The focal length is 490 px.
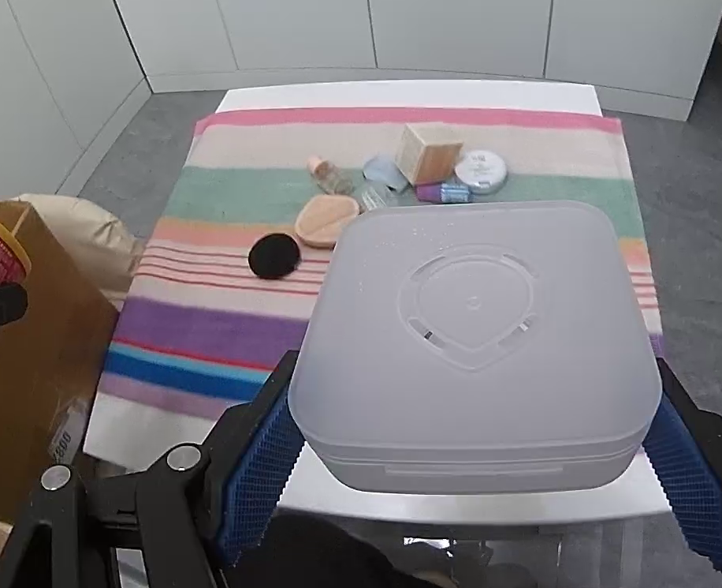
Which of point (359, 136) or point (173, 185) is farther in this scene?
point (173, 185)

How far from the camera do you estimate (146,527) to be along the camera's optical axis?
66 mm

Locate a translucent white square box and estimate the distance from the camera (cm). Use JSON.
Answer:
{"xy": [477, 335], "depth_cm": 10.5}

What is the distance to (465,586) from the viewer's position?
0.715 meters

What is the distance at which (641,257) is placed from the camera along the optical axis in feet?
1.402

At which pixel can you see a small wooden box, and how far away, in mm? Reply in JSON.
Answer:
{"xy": [433, 153], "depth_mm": 476}

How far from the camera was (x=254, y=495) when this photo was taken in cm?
8.4

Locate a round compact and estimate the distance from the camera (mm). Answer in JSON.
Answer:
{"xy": [481, 169], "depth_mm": 502}

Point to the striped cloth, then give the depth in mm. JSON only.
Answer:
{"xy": [217, 319], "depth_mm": 483}

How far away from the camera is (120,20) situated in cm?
132.9

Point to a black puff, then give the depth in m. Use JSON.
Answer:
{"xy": [276, 256], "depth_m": 0.501}

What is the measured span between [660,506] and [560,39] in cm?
112.5

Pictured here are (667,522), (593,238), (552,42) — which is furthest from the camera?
(552,42)

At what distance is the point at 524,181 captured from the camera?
0.502 metres

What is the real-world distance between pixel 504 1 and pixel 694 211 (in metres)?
0.702

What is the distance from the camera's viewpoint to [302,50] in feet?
4.247

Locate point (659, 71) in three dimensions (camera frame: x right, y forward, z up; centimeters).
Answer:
(76.5, 100.1, 57.9)

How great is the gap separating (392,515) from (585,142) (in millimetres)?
462

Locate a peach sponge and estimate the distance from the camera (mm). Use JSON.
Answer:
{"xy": [327, 216], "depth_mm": 502}

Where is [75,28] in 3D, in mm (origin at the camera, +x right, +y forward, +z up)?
(-950, 1163, 753)

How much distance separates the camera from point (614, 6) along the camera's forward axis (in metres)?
0.899

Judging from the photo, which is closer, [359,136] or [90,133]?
[359,136]

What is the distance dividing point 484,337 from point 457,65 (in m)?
1.283
